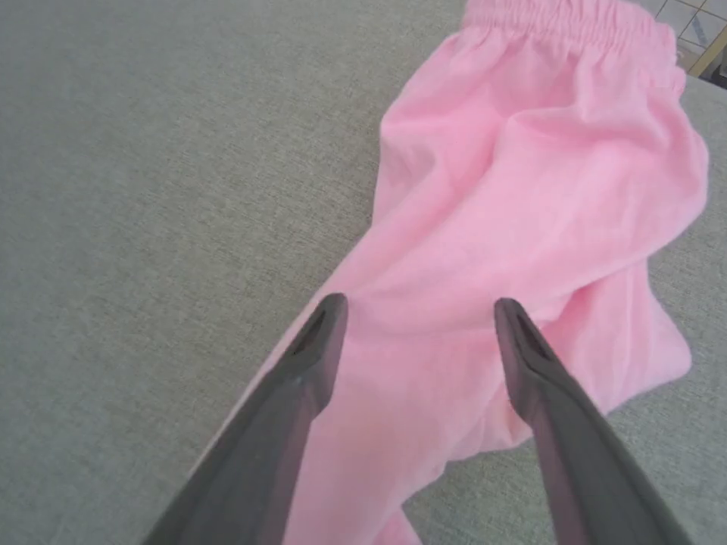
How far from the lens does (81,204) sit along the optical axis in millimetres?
184

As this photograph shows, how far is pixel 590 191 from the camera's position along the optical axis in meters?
0.121

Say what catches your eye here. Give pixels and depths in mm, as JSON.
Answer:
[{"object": "garment", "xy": [527, 188], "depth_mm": 122}]

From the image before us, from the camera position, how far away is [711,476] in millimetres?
123

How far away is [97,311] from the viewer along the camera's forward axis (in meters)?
0.167

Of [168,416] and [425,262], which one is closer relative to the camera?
[425,262]

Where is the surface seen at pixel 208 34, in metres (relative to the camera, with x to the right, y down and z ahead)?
(-0.086, -0.133, 0.215)

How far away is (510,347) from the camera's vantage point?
8.5 centimetres

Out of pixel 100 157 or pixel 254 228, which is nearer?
pixel 254 228

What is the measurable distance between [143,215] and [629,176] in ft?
0.658

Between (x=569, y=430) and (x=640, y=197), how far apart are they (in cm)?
9.9

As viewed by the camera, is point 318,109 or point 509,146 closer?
point 509,146

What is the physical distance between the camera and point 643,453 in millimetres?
128

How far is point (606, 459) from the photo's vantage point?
57 millimetres

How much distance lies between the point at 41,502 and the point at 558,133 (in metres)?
0.236

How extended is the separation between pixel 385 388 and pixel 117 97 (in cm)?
20.2

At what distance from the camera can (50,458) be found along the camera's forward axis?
0.502 ft

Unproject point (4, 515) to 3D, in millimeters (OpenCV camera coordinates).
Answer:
(-139, 94, 151)
